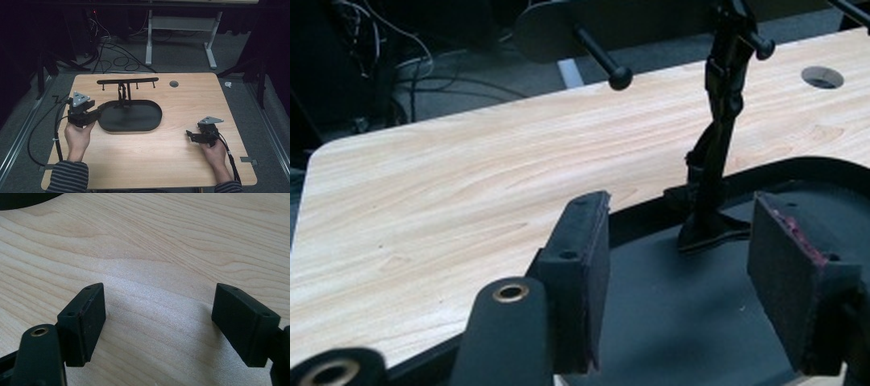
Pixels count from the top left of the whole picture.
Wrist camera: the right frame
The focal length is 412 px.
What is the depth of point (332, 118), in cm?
125.6
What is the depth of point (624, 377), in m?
0.26
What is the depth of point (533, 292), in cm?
6.9
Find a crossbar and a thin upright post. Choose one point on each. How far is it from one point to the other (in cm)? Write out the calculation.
Crossbar: at (656, 12), depth ~ 17.6 cm
Thin upright post: at (719, 137), depth ~ 22.8 cm
Offset in the image plane ~ 5.9 cm
Depth offset = 22.8 - 17.6 = 5.2 cm
Total distance = sqrt(offset in the image plane**2 + depth offset**2) = sqrt(5.9**2 + 5.2**2) = 7.9 cm
